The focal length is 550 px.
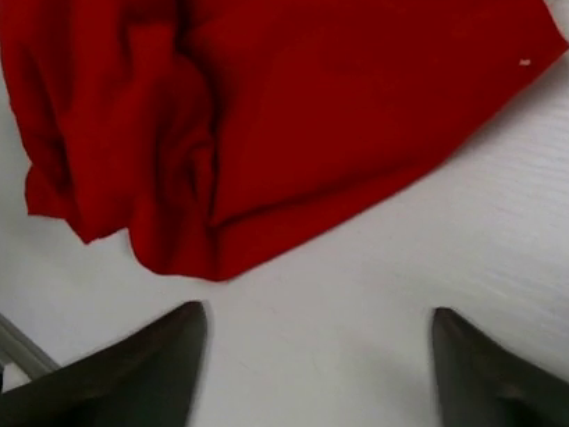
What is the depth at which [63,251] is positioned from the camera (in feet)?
1.394

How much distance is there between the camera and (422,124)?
0.218 metres

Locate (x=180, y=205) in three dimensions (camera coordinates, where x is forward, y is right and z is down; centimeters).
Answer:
(29.6, -5.4, -0.4)

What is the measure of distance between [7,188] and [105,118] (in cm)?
24.8

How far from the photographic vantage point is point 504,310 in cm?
20.8

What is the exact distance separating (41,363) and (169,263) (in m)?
0.226

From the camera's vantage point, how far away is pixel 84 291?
406 mm

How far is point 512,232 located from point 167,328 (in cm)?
14.3

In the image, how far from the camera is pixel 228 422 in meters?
0.311

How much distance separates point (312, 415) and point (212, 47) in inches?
7.72

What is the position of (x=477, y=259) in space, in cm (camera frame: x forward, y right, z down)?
(21.5, 7.9, 1.9)

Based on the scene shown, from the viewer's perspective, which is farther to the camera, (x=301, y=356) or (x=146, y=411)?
(x=301, y=356)

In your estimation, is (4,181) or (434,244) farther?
(4,181)

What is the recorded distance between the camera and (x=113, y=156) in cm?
27.9

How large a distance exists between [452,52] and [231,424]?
0.230 meters

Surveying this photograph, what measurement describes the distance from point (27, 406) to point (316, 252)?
0.197m

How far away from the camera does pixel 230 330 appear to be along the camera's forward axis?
1.014ft

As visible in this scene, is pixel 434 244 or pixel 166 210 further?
pixel 166 210

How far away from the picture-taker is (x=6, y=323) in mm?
494

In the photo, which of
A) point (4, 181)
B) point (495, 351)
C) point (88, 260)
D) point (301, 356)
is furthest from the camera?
point (4, 181)

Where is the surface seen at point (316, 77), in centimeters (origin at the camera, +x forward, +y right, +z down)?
(25.1, 1.5, -6.1)

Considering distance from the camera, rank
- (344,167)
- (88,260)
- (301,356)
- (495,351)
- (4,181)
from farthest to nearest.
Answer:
(4,181) > (88,260) > (301,356) > (344,167) > (495,351)

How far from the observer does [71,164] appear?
0.301 metres
